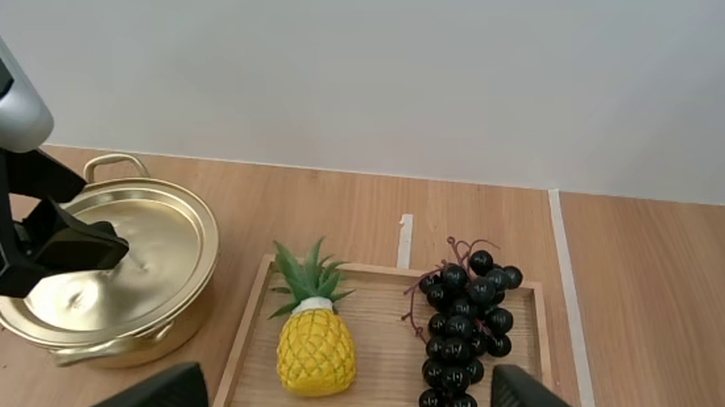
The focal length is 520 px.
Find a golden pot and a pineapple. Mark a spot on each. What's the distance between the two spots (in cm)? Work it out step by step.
Golden pot: pixel (123, 315), depth ≈ 37.8 cm
Pineapple: pixel (317, 354), depth ≈ 37.2 cm
Gap across the image ≈ 14.8 cm
Depth gap = 37.8 - 37.2 = 0.6 cm
Distance = √(gap across the image² + depth gap²) = √(14.8² + 0.6²) = 14.8 cm
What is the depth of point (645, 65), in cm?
46.7
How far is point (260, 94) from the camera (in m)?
0.522
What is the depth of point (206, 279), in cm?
40.2
